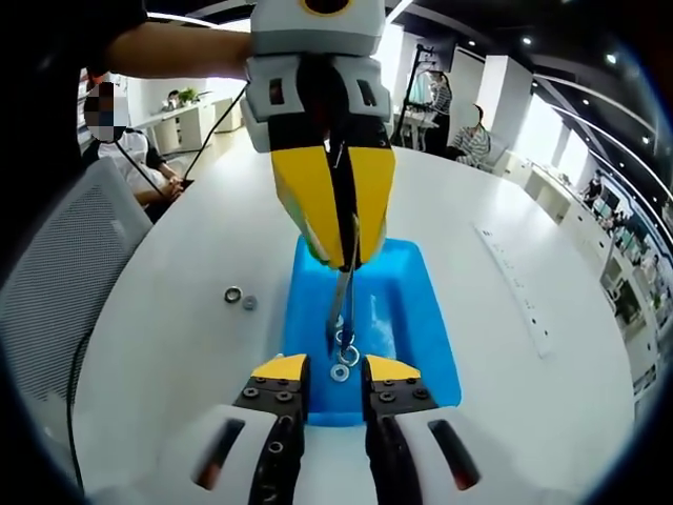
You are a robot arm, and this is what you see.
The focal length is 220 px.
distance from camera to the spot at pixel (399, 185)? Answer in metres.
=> approximately 0.449 m
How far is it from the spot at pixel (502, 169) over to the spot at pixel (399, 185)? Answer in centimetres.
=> approximately 386.4 cm
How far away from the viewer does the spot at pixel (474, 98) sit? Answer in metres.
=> approximately 2.736 m
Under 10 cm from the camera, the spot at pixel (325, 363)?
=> no
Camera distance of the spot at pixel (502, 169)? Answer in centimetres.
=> approximately 284.9 cm
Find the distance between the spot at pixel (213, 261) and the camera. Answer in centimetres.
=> approximately 24.0 cm
